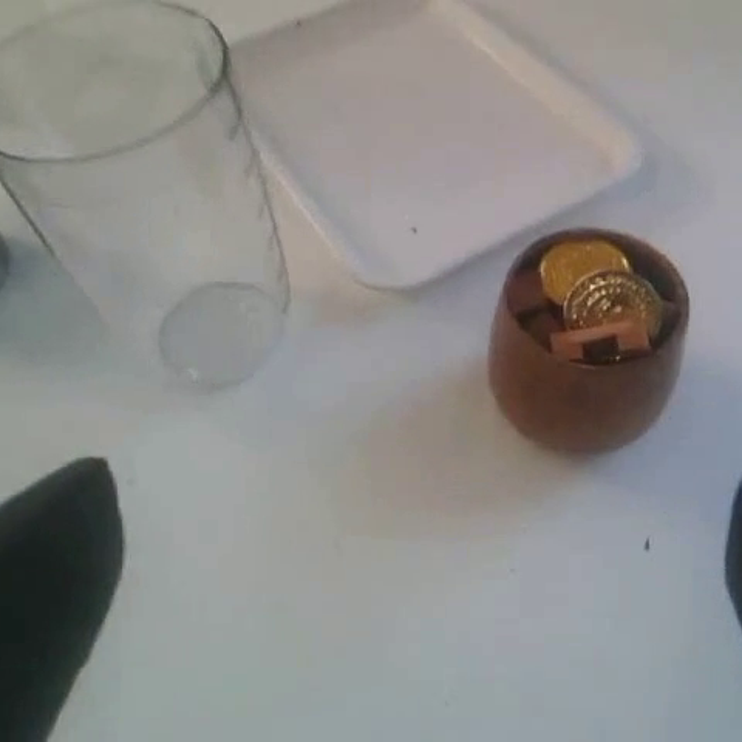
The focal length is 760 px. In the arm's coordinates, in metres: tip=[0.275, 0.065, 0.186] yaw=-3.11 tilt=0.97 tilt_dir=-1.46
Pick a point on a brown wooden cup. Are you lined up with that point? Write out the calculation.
Brown wooden cup: pixel (591, 345)
Spot straight below the gripper: (464, 727)
Gap right in the image ≈ 0.048 m
Gap up in the image ≈ 0.110 m
Image right, in the arm's axes = (cos(yaw), sin(yaw)) = (cos(-3.11), sin(-3.11)) = (-1.000, -0.032)
Image up, in the arm's axes = (-sin(yaw), cos(yaw)) = (0.032, -1.000)
Move = gap right · image right + gap up · image up = 0.048 · (-1.000, -0.032) + 0.110 · (0.032, -1.000) = (-0.044, -0.112) m
New position = tip + move = (0.275, 0.065) + (-0.044, -0.112) = (0.231, -0.047) m
Length of the move = √((-0.044)² + (-0.112)²) = 0.120 m
Lined up (within 0.02 m)? 0.120 ≥ 0.02, so no
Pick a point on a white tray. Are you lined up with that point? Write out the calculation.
White tray: pixel (421, 139)
Spot straight below the gripper: (464, 727)
Gap right in the image ≈ -0.017 m
Gap up in the image ≈ 0.307 m
Image right, in the arm's axes = (cos(yaw), sin(yaw)) = (cos(-3.11), sin(-3.11)) = (-1.000, -0.032)
Image up, in the arm's axes = (-sin(yaw), cos(yaw)) = (0.032, -1.000)
Move = gap right · image right + gap up · image up = -0.017 · (-1.000, -0.032) + 0.307 · (0.032, -1.000) = (0.027, -0.306) m
New position = tip + move = (0.275, 0.065) + (0.027, -0.306) = (0.302, -0.241) m
Length of the move = √(0.027² + (-0.306)²) = 0.307 m
Lined up (within 0.02 m)? 0.307 ≥ 0.02, so no
